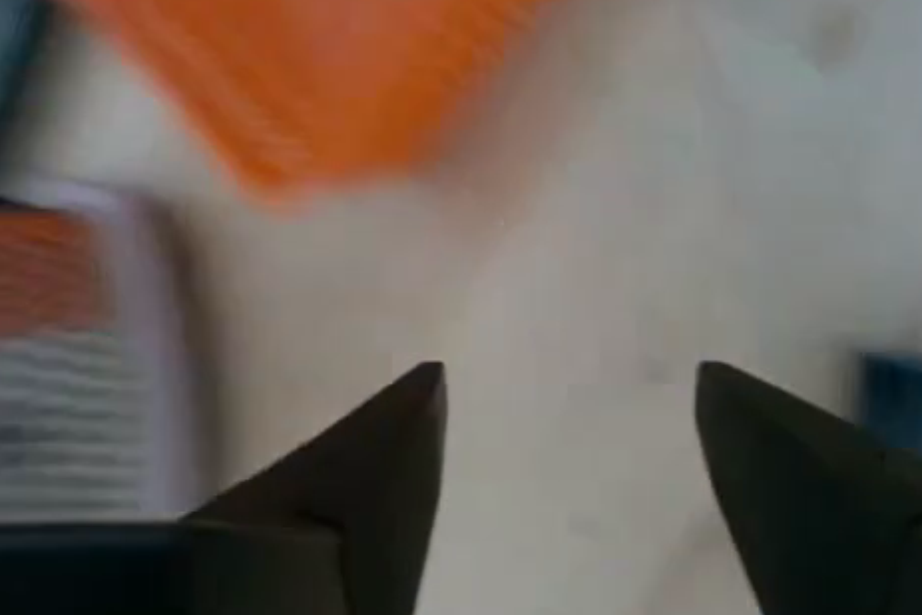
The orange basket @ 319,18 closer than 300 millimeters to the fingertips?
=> yep
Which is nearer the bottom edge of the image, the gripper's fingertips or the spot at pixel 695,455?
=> the spot at pixel 695,455
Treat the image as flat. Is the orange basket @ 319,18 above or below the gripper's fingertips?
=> above
